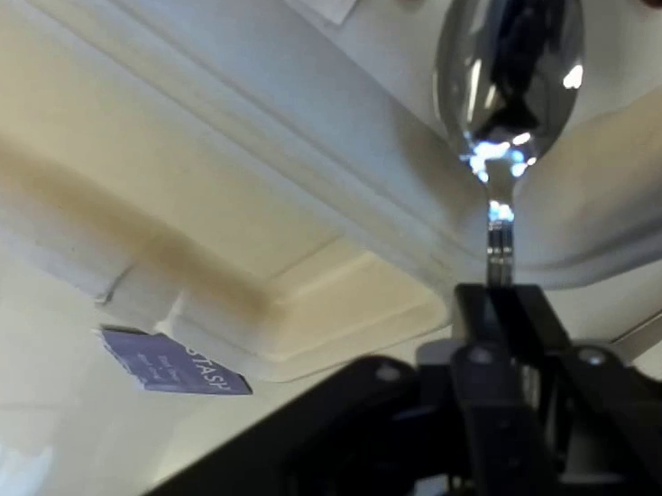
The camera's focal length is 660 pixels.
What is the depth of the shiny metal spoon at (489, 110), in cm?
16.6
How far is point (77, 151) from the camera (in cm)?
27.0
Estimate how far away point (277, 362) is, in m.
0.330
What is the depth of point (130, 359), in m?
0.403
